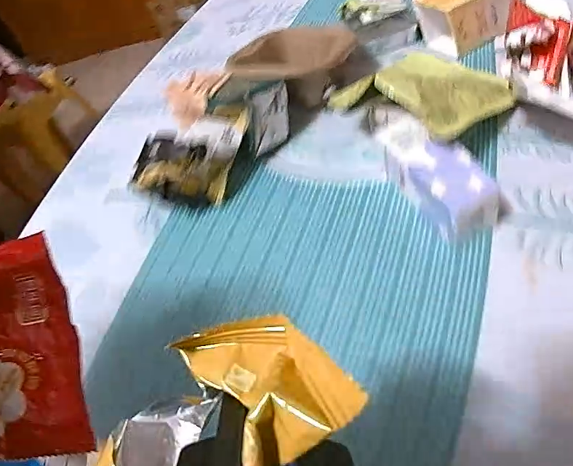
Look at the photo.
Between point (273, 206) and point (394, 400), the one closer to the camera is point (394, 400).
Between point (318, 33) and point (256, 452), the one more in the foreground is point (256, 452).
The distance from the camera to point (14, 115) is 118.2cm.
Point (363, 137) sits 33.2cm from the camera.
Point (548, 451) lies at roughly 17.0cm from the camera.
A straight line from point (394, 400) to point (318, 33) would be 31.6cm long.
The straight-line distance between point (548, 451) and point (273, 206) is 23.3cm.
